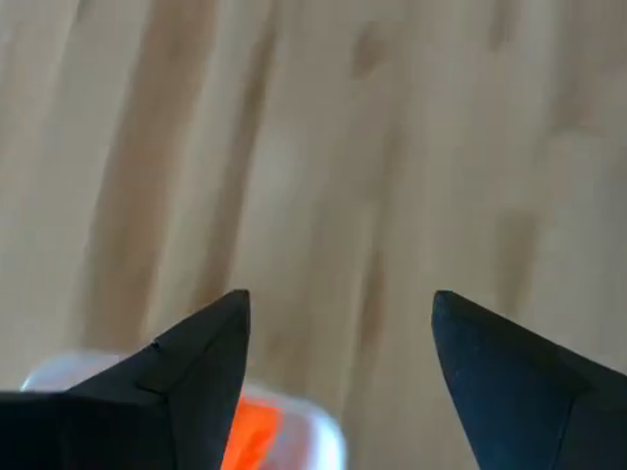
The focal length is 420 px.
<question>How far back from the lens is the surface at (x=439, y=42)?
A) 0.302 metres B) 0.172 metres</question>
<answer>A</answer>
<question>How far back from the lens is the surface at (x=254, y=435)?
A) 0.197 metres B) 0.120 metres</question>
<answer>A</answer>
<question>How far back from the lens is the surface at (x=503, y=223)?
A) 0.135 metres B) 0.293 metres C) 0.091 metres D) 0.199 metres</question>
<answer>B</answer>
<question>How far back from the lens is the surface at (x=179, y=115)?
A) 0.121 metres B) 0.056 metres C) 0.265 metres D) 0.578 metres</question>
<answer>C</answer>
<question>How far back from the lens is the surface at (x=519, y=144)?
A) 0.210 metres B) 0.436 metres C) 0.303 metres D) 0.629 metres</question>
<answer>C</answer>
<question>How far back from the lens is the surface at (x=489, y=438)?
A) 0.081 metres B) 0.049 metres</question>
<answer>A</answer>
